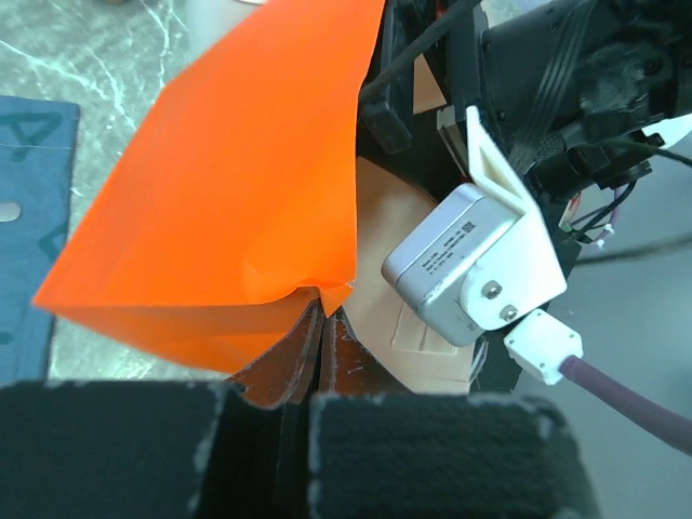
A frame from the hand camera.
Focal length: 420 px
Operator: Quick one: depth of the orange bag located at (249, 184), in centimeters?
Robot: 17.5 cm
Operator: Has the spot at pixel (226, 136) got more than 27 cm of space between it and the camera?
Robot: no
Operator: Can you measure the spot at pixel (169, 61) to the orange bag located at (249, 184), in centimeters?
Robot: 35.2 cm
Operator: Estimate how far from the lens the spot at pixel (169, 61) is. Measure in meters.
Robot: 0.441 m
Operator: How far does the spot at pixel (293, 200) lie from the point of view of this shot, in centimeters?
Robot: 16.2 cm
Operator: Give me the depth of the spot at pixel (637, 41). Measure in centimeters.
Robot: 13.7 cm
